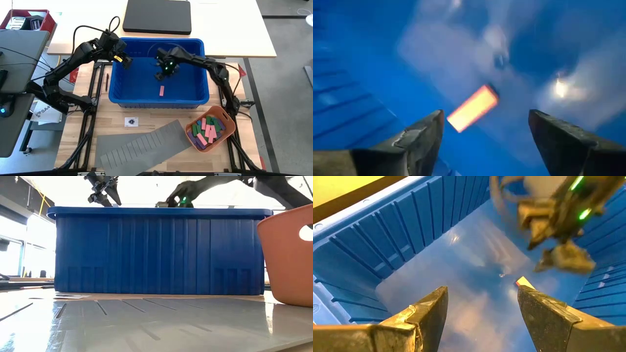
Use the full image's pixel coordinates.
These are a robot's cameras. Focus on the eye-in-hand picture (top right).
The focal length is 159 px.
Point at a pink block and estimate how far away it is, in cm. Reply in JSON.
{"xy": [473, 107], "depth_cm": 19.5}
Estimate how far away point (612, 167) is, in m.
0.049
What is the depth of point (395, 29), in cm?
23.4
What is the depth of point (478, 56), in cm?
20.7
